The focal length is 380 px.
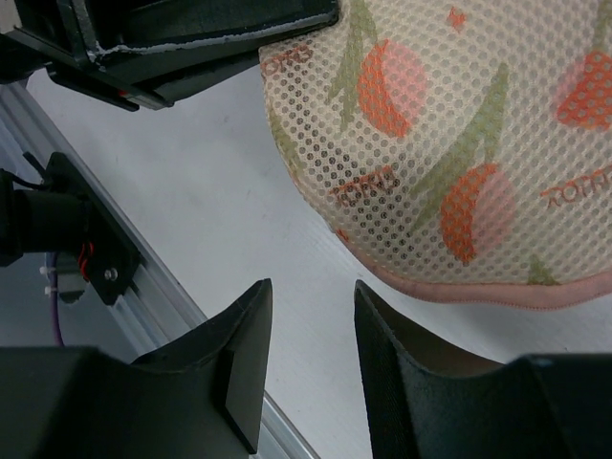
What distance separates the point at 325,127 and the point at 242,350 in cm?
7.2

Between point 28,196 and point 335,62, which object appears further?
point 28,196

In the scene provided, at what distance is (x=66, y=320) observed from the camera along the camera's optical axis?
43.8cm

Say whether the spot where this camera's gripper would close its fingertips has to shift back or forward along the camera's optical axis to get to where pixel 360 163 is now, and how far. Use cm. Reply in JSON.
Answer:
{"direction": "back", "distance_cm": 3.3}

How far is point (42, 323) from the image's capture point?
467mm

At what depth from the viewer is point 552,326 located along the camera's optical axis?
19.6 cm

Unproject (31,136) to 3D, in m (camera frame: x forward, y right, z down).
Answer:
(0.494, -0.376, -0.132)

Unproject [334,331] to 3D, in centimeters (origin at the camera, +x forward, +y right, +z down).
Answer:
(26.3, 1.4, 6.7)

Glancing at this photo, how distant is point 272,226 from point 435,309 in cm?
13.4

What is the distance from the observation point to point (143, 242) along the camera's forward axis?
1.213ft

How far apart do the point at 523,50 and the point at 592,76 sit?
0.066 feet

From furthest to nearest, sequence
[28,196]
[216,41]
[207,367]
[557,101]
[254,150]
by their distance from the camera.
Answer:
[28,196]
[254,150]
[216,41]
[557,101]
[207,367]

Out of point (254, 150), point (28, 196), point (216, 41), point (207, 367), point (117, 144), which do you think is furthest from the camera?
point (117, 144)

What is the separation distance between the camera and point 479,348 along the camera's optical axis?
0.702 ft

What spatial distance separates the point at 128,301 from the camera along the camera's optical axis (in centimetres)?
37.8

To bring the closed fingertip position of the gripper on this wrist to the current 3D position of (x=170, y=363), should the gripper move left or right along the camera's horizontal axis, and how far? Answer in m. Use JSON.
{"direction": "left", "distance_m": 0.026}

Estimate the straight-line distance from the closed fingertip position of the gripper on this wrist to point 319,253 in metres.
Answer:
0.120

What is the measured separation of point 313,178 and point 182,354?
6.7 cm

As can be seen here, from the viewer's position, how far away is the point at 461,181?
110 millimetres

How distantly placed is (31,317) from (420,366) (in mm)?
574

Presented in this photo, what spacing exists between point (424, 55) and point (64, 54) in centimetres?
11.1

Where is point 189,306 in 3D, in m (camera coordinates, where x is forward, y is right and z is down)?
(0.335, -0.110, 0.063)

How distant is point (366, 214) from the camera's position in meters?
0.119

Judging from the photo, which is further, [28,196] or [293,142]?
[28,196]

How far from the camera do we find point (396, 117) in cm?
11.3

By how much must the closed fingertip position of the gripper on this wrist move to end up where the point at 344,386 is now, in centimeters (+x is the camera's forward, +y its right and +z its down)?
(10.9, 2.3, 8.6)

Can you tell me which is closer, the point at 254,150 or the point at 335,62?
the point at 335,62
